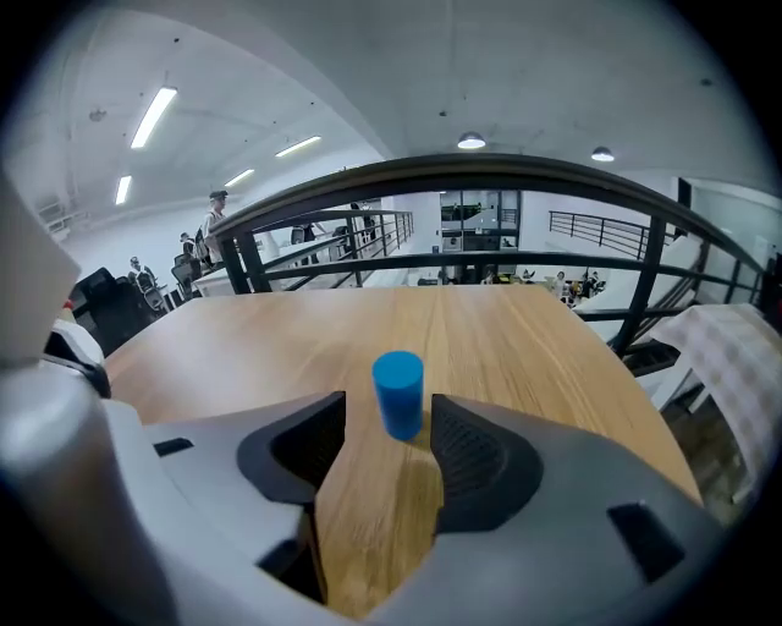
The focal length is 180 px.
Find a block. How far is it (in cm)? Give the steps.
Location: (400, 395)
Opposite edges: (376, 395), (422, 395)
Size in pixels = 422 - 376 = 46 px
Physical size ~ 2.6 cm
Depth = focal length * physical size / size in pixels = 180 * 2.6 / 46 = 10.2 cm
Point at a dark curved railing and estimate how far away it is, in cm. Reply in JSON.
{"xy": [515, 170], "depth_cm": 29.9}
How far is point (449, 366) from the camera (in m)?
0.174
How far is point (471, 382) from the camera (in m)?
0.152
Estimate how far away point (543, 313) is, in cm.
22.5
